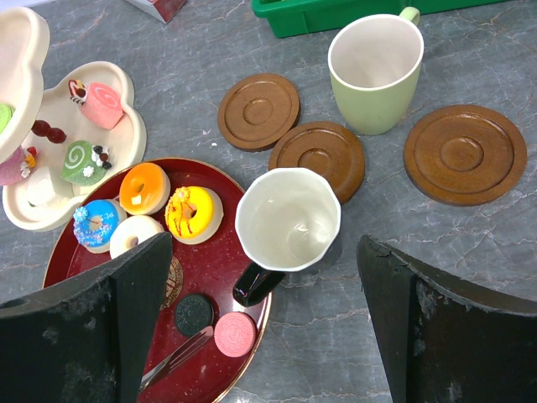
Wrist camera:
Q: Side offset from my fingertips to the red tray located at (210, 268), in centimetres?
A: left by 6.2 centimetres
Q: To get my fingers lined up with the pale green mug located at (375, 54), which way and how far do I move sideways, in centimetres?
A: right by 11.6 centimetres
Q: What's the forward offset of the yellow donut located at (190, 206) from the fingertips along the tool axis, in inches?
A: about 6.1 inches
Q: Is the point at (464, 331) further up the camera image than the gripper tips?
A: no
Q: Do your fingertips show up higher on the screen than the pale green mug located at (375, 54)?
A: no
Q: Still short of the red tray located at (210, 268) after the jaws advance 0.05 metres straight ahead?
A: yes
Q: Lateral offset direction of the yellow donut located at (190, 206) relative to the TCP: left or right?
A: left
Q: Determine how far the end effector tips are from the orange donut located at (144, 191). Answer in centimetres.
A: about 29.1 centimetres
